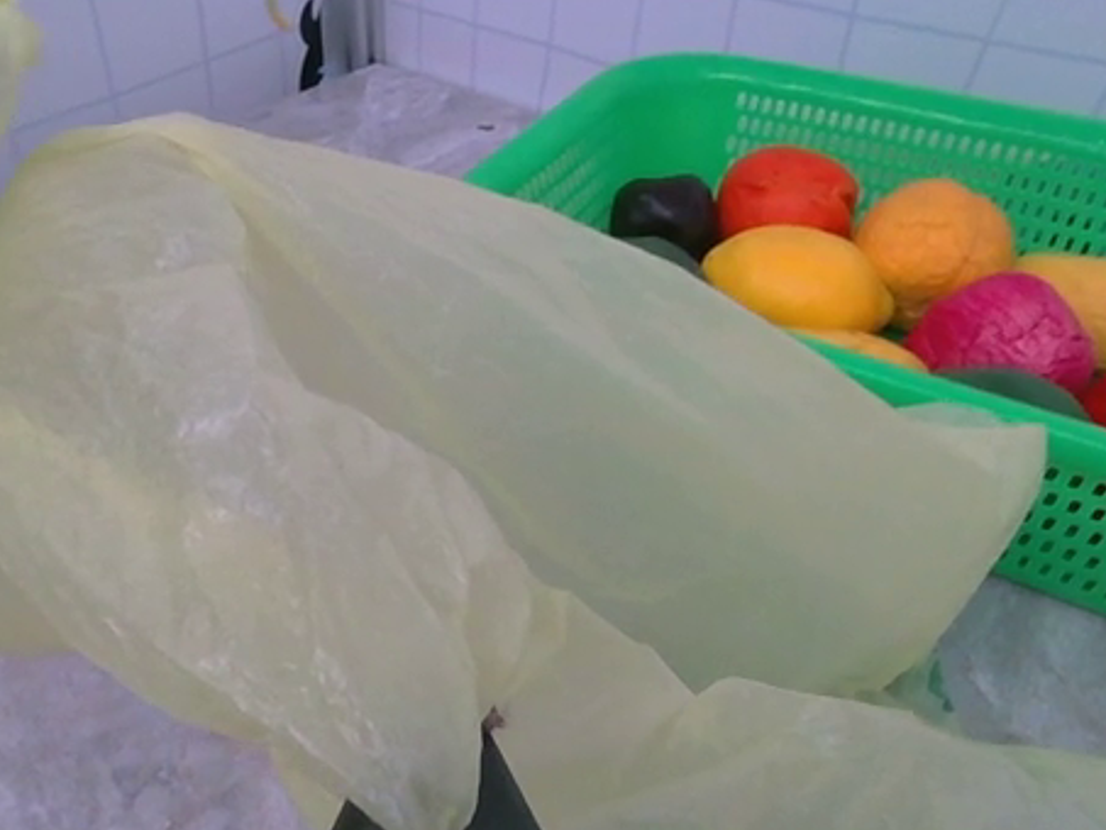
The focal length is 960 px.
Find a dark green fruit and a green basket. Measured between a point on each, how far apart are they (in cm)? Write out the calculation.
Dark green fruit: pixel (662, 206), depth: about 49.5 cm
Green basket: pixel (1085, 186), depth: about 46.1 cm
Gap in the image plane: about 19.9 cm
Depth gap = 49.5 - 46.1 = 3.4 cm
Straight-line distance = sqrt(gap in the image plane^2 + depth gap^2) = sqrt(19.9^2 + 3.4^2) = 20.2 cm
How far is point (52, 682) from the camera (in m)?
0.343
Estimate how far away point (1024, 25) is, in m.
0.514
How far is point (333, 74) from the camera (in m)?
0.856
